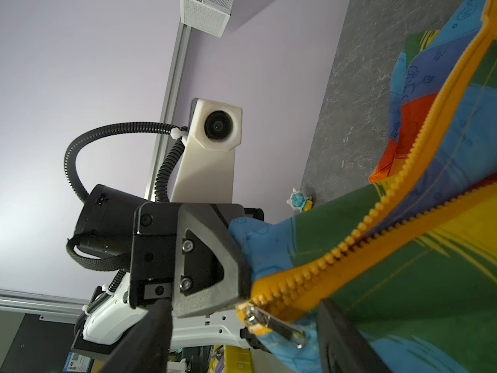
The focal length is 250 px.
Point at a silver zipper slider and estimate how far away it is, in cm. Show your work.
Location: (256, 316)
Edges: (244, 311), (305, 344)
Apparent size = √((305 − 244)² + (344 − 311)²) = 69 px
Actual size ≈ 2.5 cm
Depth = focal length × actual size / apparent size = 250 × 2.5 / 69 = 9.1 cm
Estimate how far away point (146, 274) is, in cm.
16.8
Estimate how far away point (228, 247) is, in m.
0.12
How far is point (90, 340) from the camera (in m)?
0.39
